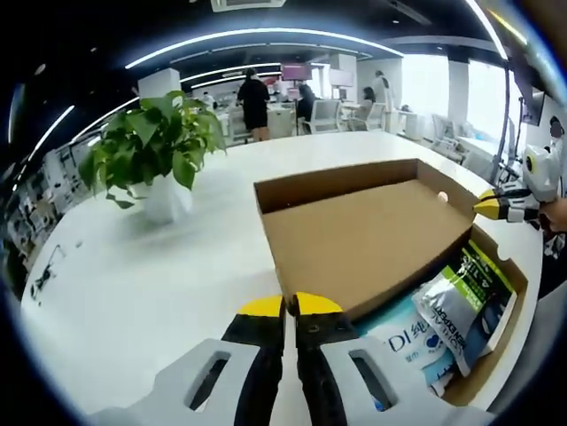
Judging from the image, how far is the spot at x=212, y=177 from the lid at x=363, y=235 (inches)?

21.3 inches

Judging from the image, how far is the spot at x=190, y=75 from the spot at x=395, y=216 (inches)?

267.4 inches

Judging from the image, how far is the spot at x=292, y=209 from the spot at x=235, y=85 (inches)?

262.7 inches

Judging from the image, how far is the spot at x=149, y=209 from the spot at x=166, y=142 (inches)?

7.1 inches

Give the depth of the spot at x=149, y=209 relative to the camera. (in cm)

35.8 centimetres

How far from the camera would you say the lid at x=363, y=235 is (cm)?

19.3 centimetres

